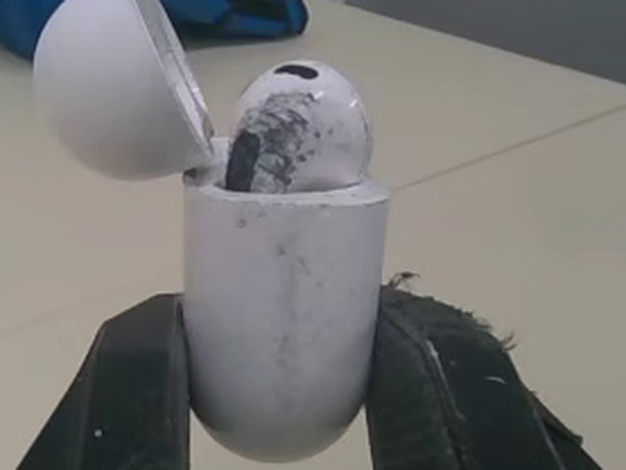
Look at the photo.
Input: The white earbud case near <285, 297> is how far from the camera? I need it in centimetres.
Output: 8.0 cm
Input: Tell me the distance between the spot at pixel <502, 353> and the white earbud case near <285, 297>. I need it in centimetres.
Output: 1.9 cm
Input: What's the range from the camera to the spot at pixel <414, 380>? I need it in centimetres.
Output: 7.7 cm
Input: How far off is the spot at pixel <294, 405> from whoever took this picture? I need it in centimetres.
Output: 8.3 cm
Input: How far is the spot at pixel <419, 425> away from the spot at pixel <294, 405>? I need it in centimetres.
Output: 1.4 cm
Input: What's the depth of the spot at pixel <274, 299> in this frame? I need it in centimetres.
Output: 8.0 cm
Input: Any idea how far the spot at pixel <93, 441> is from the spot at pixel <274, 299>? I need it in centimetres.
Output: 2.2 cm
